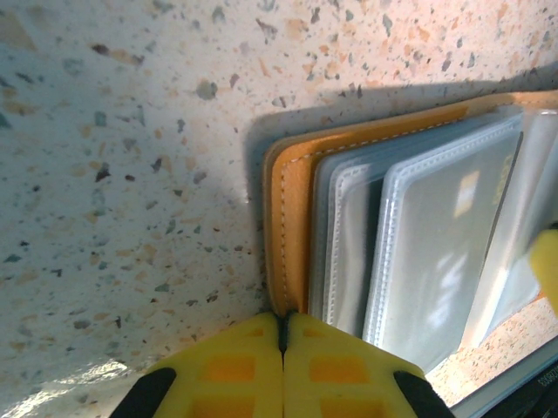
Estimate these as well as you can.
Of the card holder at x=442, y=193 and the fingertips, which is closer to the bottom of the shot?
The fingertips.
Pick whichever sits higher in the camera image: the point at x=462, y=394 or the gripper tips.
The gripper tips.
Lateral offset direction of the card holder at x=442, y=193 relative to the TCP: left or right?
Right.
